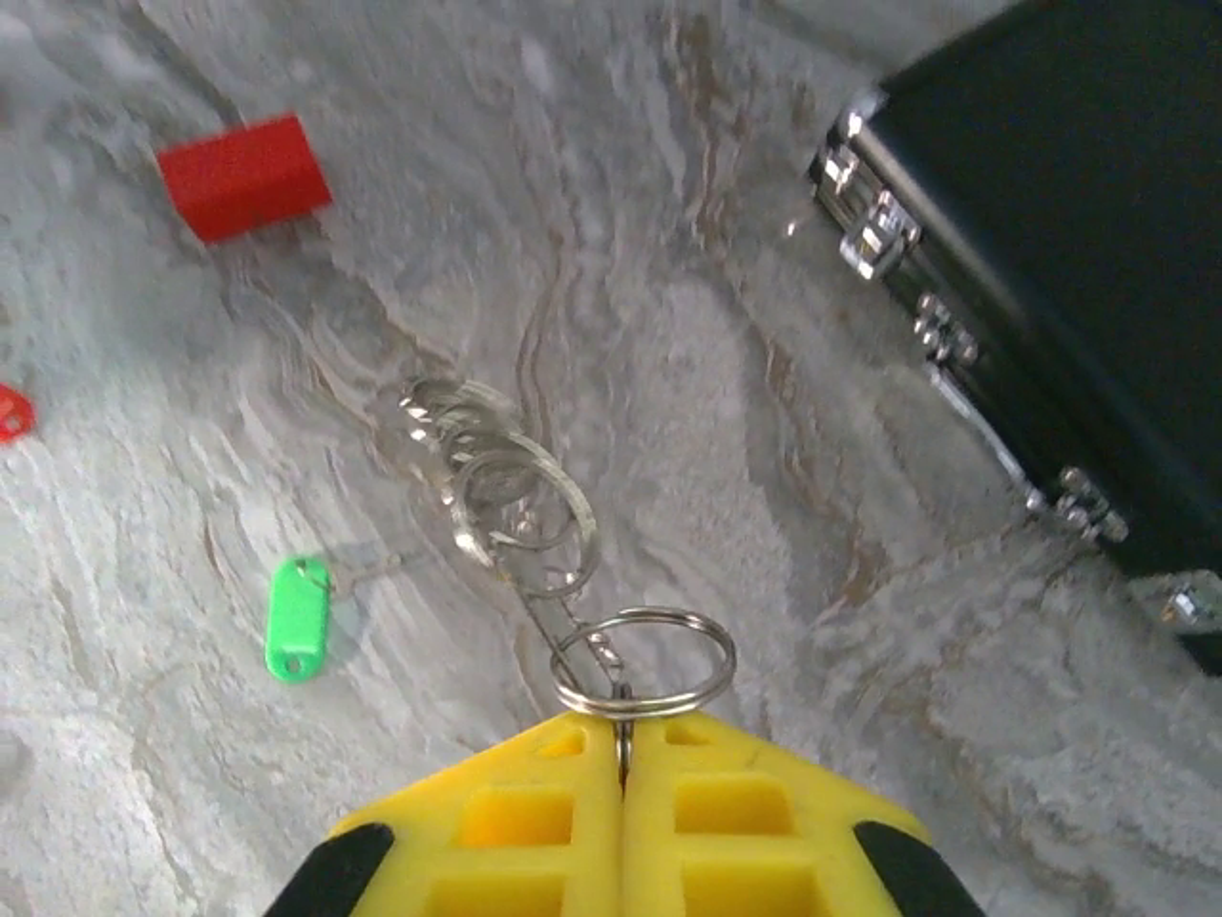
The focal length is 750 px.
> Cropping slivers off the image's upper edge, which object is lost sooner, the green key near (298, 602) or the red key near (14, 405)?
The red key.
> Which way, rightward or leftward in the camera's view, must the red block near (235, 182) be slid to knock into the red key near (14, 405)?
Leftward.
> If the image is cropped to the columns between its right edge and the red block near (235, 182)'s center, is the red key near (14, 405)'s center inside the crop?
No.
